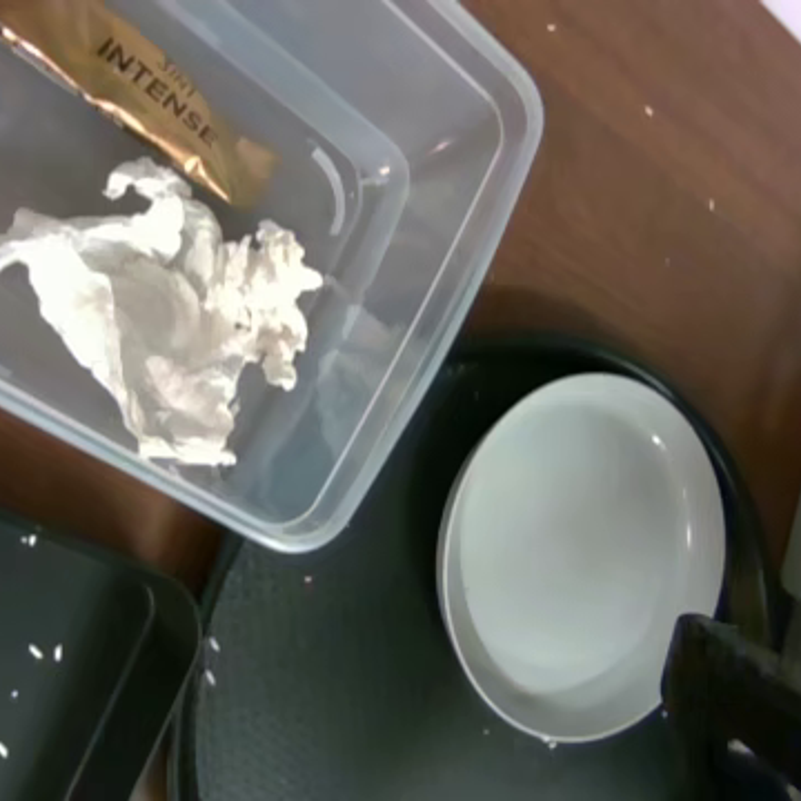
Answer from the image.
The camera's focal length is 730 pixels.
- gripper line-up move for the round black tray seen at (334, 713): Right by 0.01 m, down by 0.20 m.
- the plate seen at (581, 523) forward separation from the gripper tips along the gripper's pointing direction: 0.25 m.
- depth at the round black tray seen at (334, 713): 0.33 m.
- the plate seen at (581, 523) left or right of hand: Right.
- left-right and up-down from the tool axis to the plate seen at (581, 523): Right by 0.14 m, down by 0.16 m.
